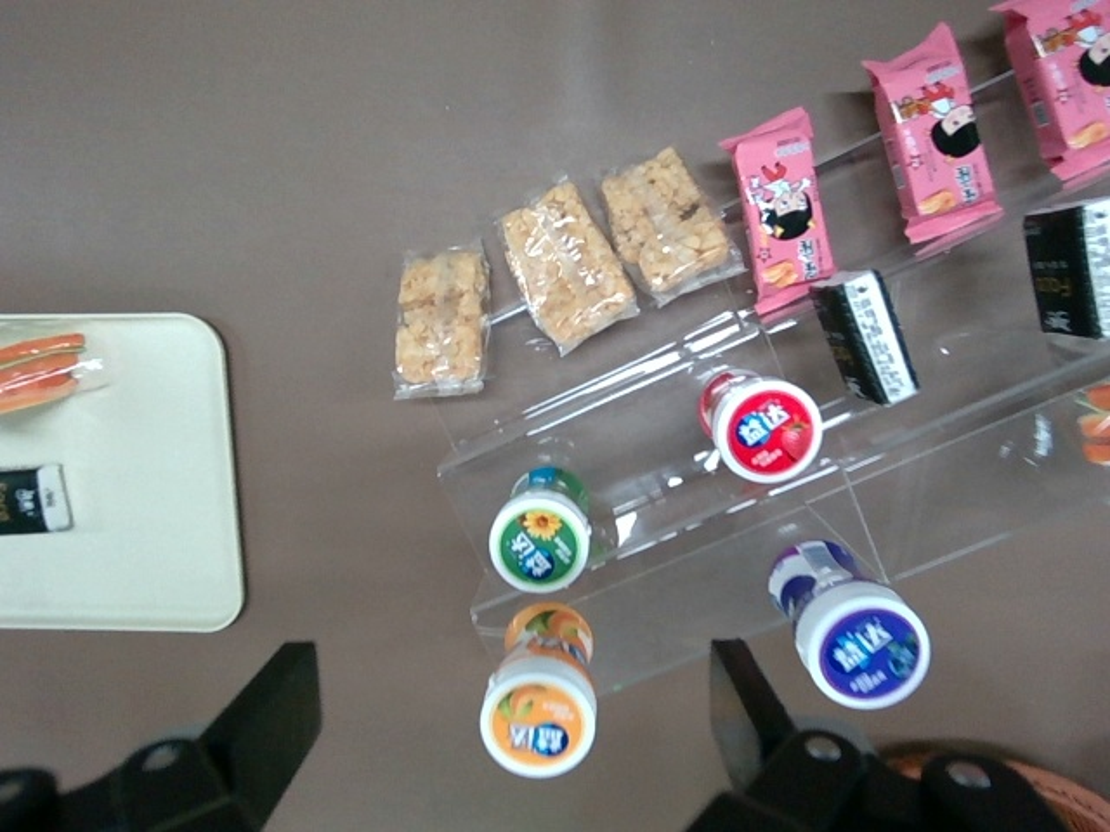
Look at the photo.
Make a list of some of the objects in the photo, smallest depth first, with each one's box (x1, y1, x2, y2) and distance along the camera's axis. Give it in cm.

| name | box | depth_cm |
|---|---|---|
| blue label jar | [768, 541, 931, 709] | 30.5 |
| orange label jar | [480, 601, 597, 778] | 31.7 |
| black small box | [1023, 199, 1110, 338] | 36.0 |
| black small box | [810, 270, 919, 406] | 36.5 |
| green label jar | [489, 466, 590, 593] | 36.8 |
| pink snack bag | [864, 23, 1001, 244] | 42.0 |
| pink snack bag | [720, 107, 836, 315] | 42.9 |
| wrapped peanut bar | [600, 147, 742, 305] | 45.6 |
| wrapped peanut bar | [500, 182, 638, 355] | 47.4 |
| wrapped peanut bar | [394, 248, 489, 399] | 48.1 |
| clear acrylic display stand | [437, 75, 1110, 693] | 50.7 |
| white tray | [0, 314, 245, 631] | 55.3 |

